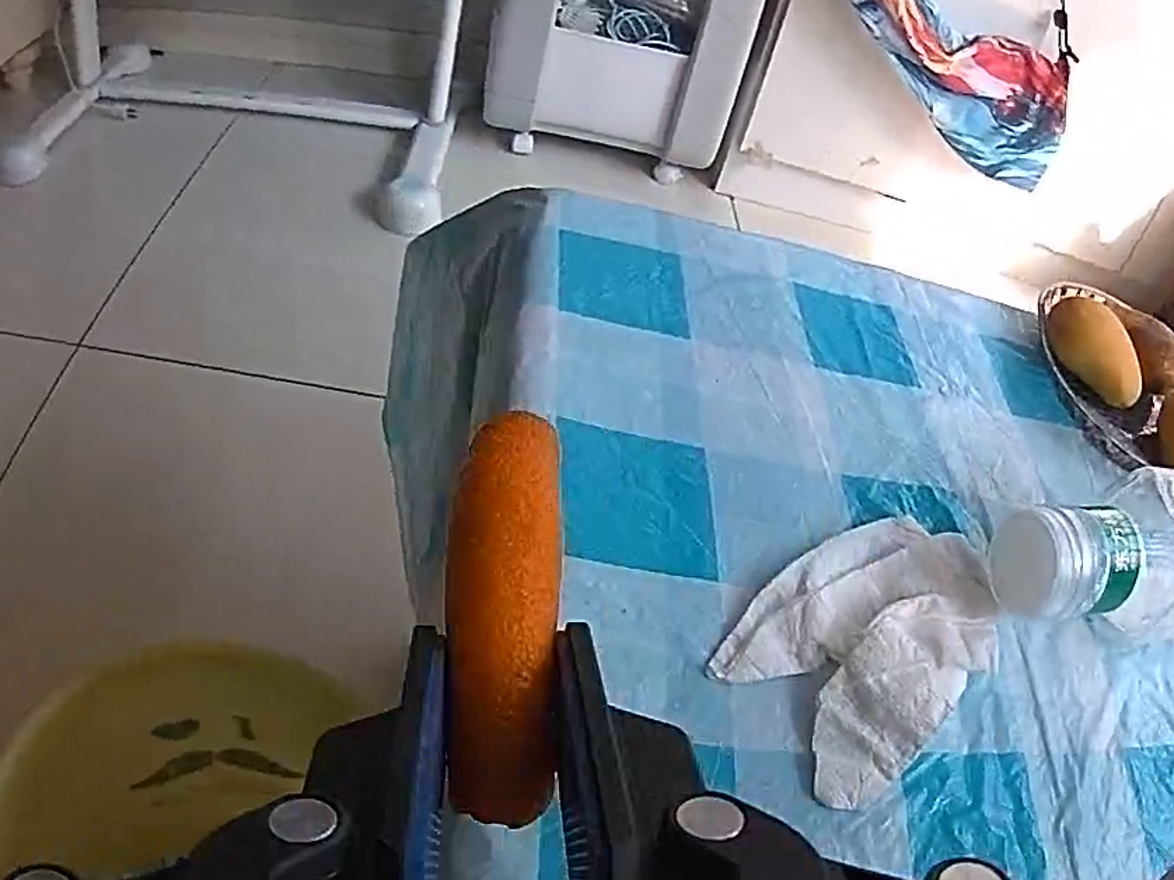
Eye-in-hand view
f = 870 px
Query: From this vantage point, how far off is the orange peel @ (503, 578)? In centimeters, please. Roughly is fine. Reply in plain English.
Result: The orange peel @ (503, 578) sits 12 cm from the camera.
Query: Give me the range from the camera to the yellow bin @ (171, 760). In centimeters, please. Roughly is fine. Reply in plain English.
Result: The depth of the yellow bin @ (171, 760) is 46 cm.
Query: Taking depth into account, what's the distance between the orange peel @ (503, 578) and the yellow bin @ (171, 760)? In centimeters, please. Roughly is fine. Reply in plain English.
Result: The direct distance between the orange peel @ (503, 578) and the yellow bin @ (171, 760) works out to 42 cm.
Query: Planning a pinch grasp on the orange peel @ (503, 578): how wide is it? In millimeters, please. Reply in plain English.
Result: A gripper closing on the orange peel @ (503, 578) needs an opening of about 16 mm.
